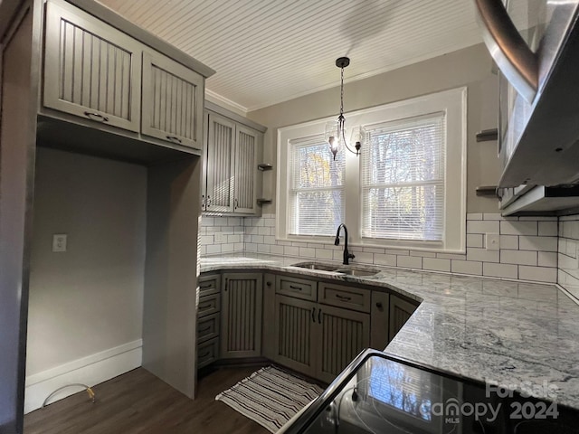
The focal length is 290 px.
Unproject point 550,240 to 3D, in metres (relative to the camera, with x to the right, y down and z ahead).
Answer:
(1.74, 0.15, 1.91)

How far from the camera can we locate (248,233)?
3480 mm

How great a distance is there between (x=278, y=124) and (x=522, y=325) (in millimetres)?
2844

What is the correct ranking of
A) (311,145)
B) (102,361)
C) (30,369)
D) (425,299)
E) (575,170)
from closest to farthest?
(575,170) → (425,299) → (30,369) → (102,361) → (311,145)

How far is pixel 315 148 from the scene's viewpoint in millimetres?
3068

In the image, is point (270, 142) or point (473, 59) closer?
point (473, 59)

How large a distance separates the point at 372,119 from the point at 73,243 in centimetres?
267

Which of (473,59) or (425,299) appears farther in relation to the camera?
(473,59)

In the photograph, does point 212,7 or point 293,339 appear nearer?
point 212,7

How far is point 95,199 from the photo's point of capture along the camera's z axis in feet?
7.32

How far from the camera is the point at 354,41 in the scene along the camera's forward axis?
2.24 metres

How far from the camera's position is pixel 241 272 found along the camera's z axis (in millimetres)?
2500

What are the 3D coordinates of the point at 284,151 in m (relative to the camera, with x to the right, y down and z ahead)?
(-0.06, -0.74, 3.24)

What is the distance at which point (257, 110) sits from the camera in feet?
11.5

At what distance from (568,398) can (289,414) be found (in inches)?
65.3

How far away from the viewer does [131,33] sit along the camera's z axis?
1.64 metres

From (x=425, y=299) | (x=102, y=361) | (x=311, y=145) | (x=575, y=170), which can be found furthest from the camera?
(x=311, y=145)

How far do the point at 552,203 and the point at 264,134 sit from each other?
2.77m

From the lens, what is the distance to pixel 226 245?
3275mm

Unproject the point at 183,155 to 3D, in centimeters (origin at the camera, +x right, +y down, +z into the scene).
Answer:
(-78, -46, 211)

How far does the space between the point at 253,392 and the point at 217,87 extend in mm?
2906

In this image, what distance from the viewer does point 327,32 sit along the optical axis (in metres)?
2.13

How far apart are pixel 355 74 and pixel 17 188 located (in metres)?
2.66
